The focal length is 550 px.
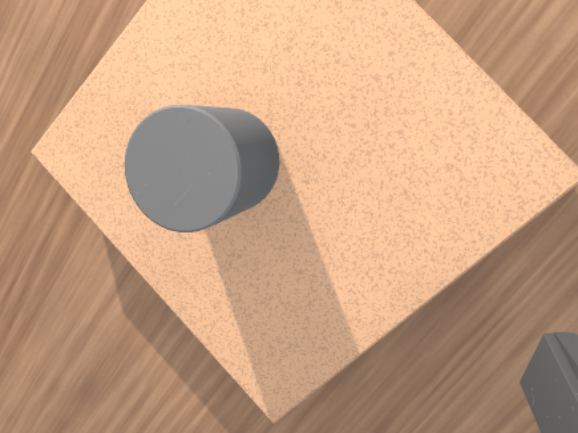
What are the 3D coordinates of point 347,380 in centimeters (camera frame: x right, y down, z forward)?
(2.2, 6.3, 21.4)

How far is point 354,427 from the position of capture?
0.216 m

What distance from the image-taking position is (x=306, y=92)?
6.65 inches

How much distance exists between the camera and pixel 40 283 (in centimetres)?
24.3

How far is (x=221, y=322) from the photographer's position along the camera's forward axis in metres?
0.189

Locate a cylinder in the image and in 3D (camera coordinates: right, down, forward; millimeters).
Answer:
[199,165], at (-23, -13, 141)

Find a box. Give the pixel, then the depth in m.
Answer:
(344, 129), 0.168 m

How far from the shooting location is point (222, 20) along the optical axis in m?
0.172

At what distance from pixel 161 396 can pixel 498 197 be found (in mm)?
161

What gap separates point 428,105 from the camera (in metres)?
0.161

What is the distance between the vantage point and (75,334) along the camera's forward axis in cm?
24.3

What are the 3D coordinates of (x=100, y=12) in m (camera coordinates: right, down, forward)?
(-0.074, -0.080, 0.215)

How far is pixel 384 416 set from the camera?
0.212 metres
